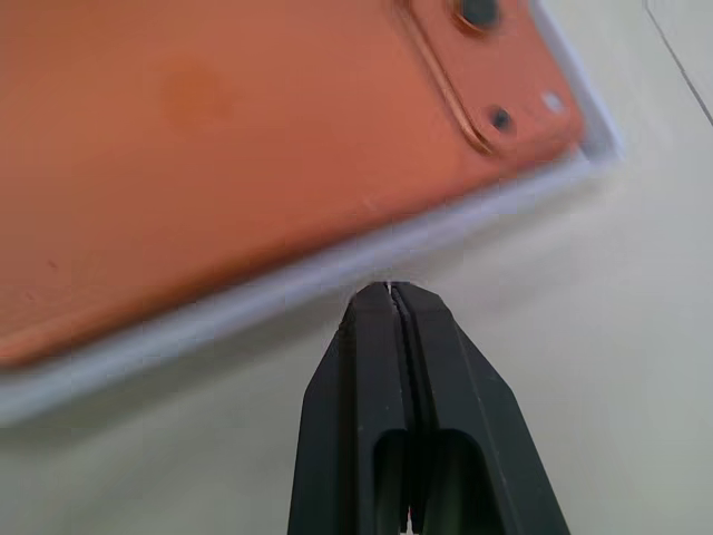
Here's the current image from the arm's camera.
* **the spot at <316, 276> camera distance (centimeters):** 11.3
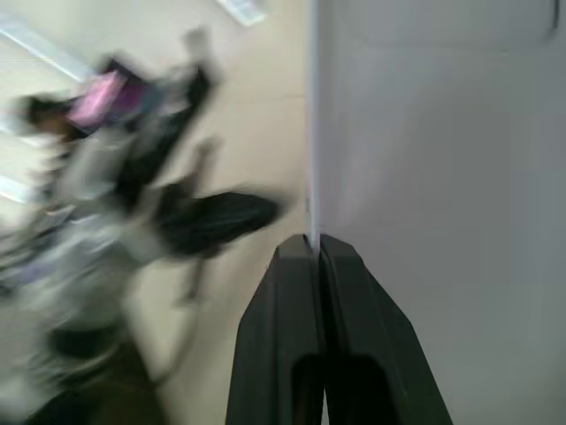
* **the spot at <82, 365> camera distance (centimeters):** 25.7
